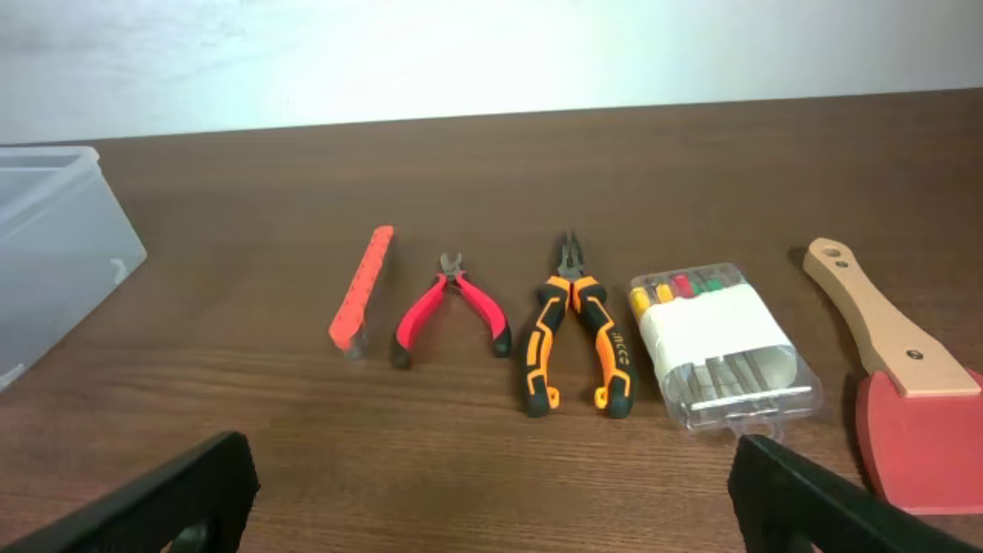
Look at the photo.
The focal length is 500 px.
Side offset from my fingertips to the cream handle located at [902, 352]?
Right by 22 cm.
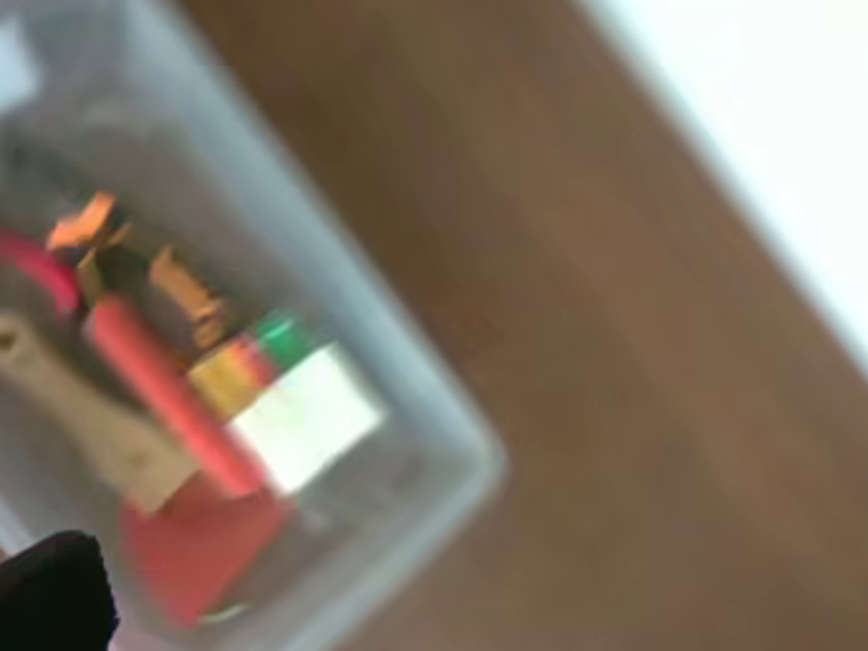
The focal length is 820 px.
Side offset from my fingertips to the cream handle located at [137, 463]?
Left by 19 cm.
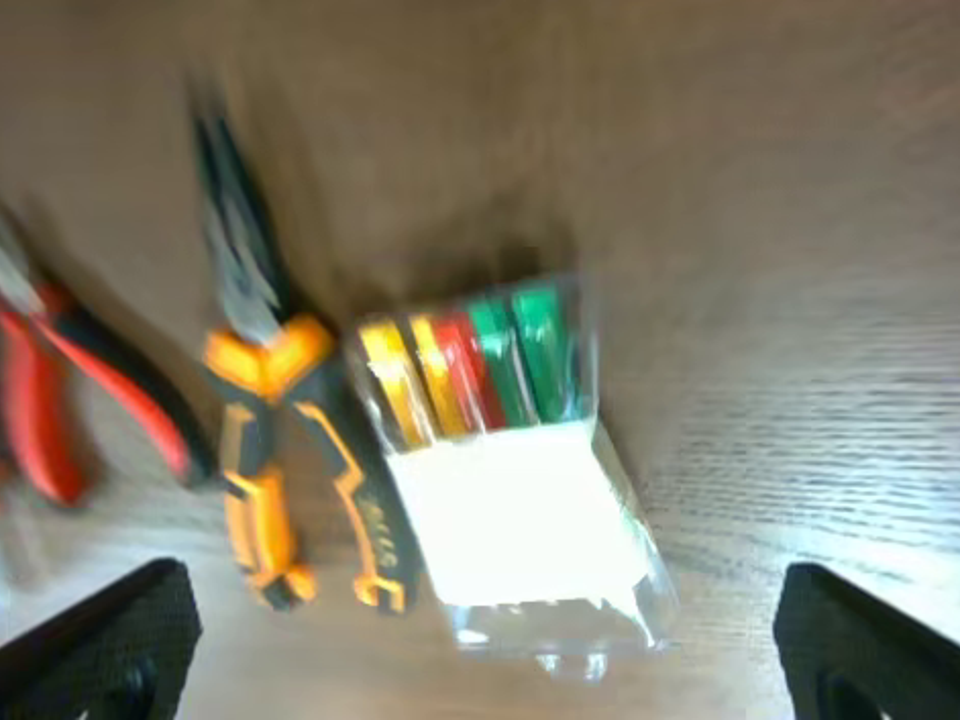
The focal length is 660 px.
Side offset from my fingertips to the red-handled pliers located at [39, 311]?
Left by 14 cm.
